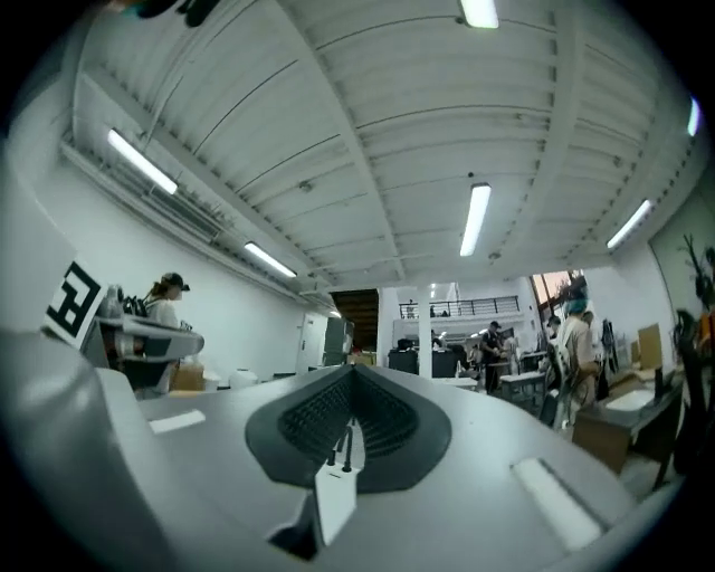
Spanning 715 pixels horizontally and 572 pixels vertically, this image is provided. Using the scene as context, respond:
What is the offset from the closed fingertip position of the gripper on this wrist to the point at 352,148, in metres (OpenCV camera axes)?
(-0.028, -1.149, 1.063)

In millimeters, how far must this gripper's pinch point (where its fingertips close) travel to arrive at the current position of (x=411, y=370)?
3235

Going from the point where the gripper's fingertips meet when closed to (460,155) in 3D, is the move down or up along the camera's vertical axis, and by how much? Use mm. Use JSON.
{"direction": "up", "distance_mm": 1235}

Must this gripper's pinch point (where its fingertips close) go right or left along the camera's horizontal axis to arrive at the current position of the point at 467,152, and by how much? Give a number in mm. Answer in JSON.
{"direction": "right", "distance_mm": 1030}

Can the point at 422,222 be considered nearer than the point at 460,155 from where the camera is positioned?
No

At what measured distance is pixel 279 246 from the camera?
8.137ft

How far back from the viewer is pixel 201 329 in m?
2.38

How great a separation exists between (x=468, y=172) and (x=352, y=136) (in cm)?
119.4

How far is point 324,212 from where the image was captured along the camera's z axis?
209.0 centimetres

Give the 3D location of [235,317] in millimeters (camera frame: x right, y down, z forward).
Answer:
(-2574, 759, 3091)

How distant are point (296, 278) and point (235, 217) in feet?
6.99

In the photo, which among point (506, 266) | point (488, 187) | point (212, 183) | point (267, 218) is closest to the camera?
point (488, 187)

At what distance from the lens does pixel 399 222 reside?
2.16 meters

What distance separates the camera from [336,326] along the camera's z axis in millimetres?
3818

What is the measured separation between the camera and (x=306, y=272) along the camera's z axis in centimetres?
325.3

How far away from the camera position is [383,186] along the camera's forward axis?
1668 millimetres

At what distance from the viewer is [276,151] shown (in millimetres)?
1308

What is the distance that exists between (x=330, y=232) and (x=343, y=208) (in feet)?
1.78

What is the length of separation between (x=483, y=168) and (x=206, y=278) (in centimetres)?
443.1

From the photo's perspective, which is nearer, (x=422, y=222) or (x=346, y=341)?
(x=422, y=222)

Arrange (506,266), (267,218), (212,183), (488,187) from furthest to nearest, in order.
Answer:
(506,266)
(267,218)
(212,183)
(488,187)

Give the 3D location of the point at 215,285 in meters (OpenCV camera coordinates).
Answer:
(-2.768, 0.067, 2.736)

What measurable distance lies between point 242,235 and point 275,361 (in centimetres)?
319.9

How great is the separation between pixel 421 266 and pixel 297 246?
7.668ft

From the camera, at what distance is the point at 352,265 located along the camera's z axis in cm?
334.2

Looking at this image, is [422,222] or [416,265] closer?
[422,222]

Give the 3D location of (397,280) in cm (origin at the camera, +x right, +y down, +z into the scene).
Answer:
(84.2, -2.2, 347.0)
